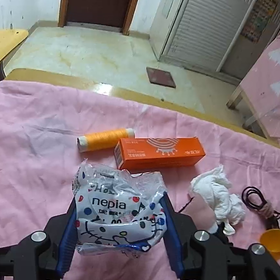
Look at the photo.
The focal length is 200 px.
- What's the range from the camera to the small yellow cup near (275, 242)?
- It's about 0.173 m away.
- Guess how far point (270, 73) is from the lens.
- Approximately 1.364 m.
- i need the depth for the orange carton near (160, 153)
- Looks like 0.187 m.
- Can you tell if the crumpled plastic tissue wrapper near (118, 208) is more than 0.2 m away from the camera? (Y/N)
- N
